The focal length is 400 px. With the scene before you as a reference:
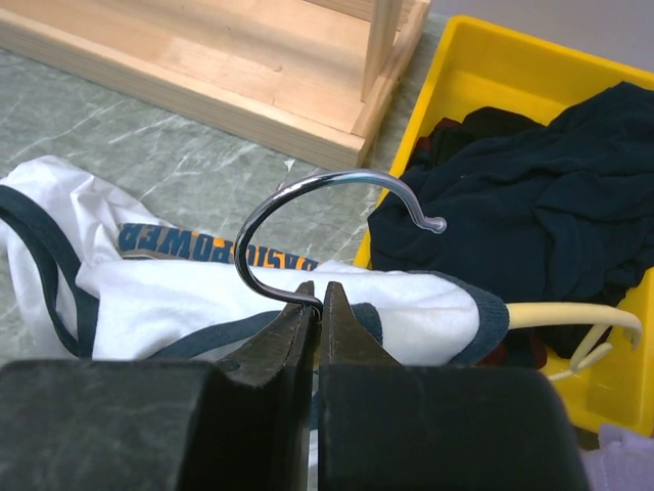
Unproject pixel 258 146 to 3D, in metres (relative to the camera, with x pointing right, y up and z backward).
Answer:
(-0.084, 0.105, -0.437)

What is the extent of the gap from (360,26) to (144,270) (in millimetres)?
404

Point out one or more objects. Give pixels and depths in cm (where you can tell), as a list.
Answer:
- crumpled black garment [531, 194]: 34.9 cm
- metal hook [347, 176]
- yellow plastic bin [480, 72]: 47.4 cm

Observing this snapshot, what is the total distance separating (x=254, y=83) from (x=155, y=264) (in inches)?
10.69

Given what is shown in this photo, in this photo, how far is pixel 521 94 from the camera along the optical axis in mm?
474

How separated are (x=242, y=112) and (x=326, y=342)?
35.5 cm

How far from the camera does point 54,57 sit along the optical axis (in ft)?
1.468

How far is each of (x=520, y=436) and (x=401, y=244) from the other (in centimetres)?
27.9

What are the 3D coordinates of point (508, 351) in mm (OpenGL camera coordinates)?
(140, -87, -321)

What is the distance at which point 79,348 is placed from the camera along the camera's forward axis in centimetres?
29.5

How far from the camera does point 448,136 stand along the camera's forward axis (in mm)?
410

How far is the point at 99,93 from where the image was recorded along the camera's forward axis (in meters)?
0.455

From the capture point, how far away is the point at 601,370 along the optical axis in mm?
344

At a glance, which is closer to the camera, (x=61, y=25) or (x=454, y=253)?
(x=454, y=253)

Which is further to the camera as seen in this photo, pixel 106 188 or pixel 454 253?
pixel 106 188

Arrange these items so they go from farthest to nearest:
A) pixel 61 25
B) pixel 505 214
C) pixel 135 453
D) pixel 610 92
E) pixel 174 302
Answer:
pixel 61 25
pixel 610 92
pixel 505 214
pixel 174 302
pixel 135 453

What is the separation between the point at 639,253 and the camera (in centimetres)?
33.7

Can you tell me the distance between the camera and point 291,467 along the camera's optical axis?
0.073 m
